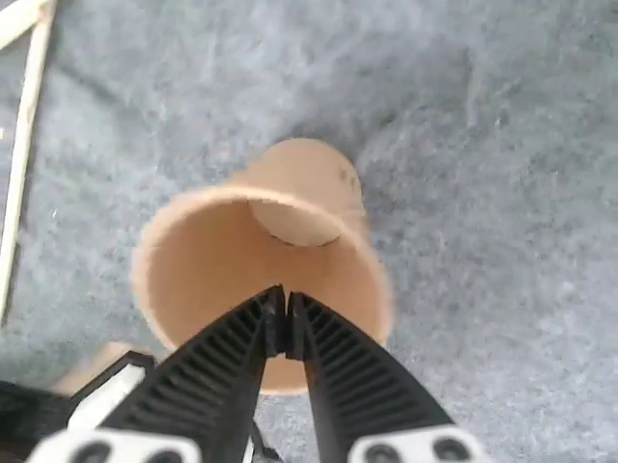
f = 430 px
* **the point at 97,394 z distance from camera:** 25 centimeters
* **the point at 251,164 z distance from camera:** 20 centimeters
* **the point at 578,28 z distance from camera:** 17 centimeters
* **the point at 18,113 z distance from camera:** 20 centimeters
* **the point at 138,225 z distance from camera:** 22 centimeters
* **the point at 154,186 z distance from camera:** 21 centimeters
